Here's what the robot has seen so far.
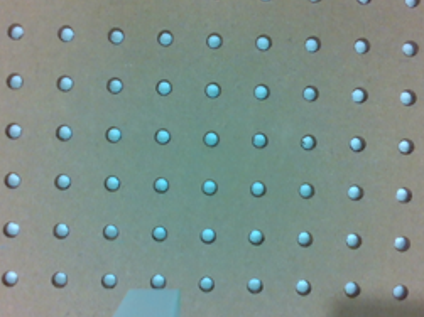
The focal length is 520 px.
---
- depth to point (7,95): 0.267 meters
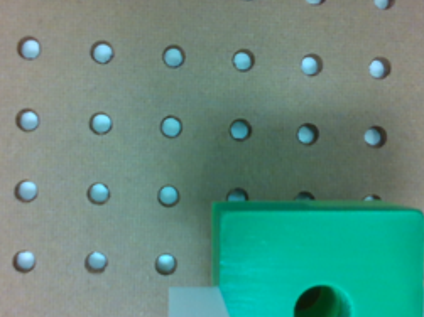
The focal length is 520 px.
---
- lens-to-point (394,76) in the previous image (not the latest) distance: 0.273 meters
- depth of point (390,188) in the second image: 0.196 meters
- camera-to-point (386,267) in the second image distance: 0.147 meters
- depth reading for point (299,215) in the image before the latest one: 0.272 meters
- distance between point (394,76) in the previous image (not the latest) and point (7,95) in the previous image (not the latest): 0.200 meters
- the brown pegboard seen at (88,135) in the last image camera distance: 0.187 meters
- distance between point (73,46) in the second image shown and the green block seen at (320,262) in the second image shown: 0.113 meters
